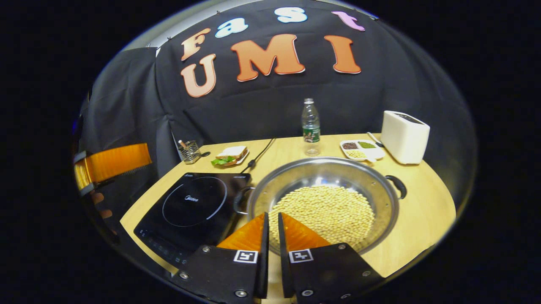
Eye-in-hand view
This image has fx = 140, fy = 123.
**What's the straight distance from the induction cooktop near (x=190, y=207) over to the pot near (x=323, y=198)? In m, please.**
0.301

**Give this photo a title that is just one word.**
Kitchen

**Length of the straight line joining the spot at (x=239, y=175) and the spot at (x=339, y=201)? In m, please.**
0.252

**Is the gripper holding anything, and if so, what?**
No, it's holding nothing

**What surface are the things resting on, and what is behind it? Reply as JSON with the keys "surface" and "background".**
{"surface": "light wooden table", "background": "black cloth with colourful letters"}

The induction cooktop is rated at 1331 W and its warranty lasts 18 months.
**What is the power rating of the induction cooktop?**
The induction cooktop is rated at 1331 W.

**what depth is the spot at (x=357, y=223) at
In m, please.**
0.179

